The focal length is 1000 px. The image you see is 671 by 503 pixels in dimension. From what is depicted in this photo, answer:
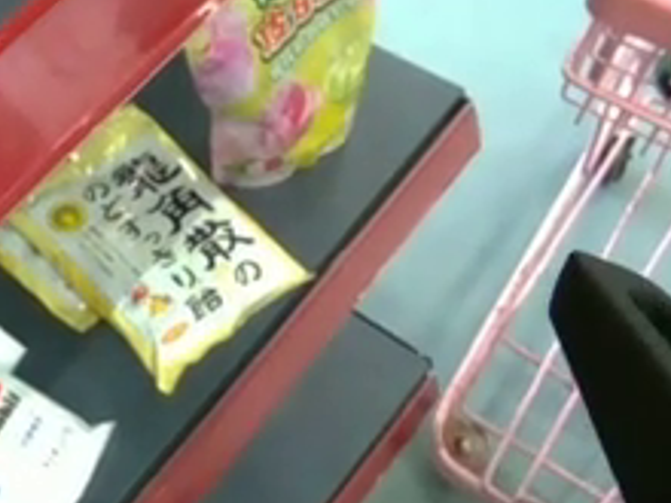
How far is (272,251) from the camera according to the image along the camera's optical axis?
2.282ft

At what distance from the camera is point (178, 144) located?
0.735 meters

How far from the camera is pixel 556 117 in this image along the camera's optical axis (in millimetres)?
1439

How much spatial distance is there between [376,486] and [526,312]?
27.4 cm

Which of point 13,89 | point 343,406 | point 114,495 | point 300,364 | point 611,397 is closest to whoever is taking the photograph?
point 611,397

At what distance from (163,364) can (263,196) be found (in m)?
0.157

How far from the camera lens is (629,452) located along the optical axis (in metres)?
0.121

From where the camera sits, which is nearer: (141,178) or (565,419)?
(141,178)

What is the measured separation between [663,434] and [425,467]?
3.435ft

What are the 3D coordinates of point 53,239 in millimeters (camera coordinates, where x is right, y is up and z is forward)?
(-190, 9, 663)

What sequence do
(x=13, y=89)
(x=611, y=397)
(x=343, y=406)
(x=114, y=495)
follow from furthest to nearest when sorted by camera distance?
(x=343, y=406) > (x=114, y=495) > (x=13, y=89) > (x=611, y=397)

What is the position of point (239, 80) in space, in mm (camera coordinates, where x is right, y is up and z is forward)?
(-63, 108, 654)

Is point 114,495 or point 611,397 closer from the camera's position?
point 611,397

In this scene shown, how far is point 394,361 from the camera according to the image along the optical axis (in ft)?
3.581

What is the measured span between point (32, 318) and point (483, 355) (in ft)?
1.888

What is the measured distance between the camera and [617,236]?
129.8 cm

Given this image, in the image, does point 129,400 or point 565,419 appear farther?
point 565,419

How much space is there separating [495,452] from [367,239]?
1.502 feet

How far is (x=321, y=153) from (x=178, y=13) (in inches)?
17.83

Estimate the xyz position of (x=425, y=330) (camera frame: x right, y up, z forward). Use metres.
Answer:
(0.101, -0.098, 1.251)

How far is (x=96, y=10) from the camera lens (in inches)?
10.81

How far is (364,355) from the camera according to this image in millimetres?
1090

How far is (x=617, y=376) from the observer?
4.85 inches
